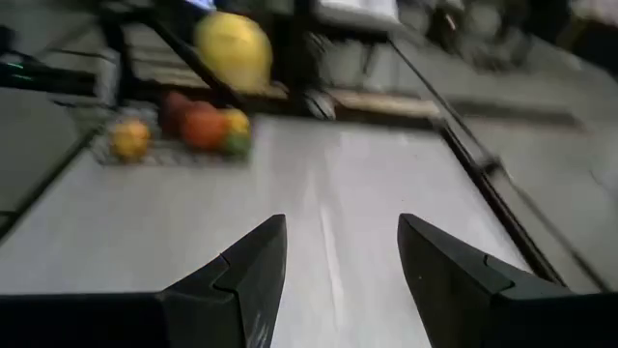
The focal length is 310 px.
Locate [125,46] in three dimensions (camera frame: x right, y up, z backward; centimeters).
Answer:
(-36.9, 24.9, -60.6)

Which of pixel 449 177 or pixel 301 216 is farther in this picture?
pixel 449 177

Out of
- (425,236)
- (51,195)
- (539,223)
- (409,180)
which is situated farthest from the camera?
(539,223)

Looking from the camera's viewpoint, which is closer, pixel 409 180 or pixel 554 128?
pixel 409 180

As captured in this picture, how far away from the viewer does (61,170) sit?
1.576ft

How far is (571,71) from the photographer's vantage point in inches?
180.58

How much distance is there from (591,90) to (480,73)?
1.640 meters

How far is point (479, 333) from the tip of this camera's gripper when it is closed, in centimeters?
5.4

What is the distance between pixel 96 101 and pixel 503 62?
5100mm

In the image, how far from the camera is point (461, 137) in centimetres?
76.8

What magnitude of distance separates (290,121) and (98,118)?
1.234ft

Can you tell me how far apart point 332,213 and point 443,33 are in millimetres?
4933

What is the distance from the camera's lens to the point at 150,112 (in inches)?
25.21

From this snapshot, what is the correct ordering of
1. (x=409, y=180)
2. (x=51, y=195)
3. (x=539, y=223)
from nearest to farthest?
(x=51, y=195), (x=409, y=180), (x=539, y=223)

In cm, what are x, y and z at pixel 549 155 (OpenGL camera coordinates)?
(207.6, 17.5, -273.8)

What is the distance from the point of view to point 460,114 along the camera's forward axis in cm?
310.5

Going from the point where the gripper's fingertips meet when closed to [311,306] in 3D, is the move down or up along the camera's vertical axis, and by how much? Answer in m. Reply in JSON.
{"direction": "down", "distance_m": 0.142}

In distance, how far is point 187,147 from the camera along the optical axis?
576 millimetres

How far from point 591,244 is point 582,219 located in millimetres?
238

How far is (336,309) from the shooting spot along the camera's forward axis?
1.263 ft

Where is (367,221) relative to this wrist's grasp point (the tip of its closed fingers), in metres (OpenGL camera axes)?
(0.076, -0.058, -0.402)

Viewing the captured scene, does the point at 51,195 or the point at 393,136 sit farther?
the point at 393,136

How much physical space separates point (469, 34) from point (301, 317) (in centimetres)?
513.9

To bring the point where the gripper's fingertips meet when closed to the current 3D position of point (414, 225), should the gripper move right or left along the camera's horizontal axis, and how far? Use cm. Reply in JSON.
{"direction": "right", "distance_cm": 1.9}

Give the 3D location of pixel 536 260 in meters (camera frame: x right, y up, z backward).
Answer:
(0.350, -0.134, -0.489)

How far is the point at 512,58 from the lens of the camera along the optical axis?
436.3cm

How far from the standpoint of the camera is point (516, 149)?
107.57 inches
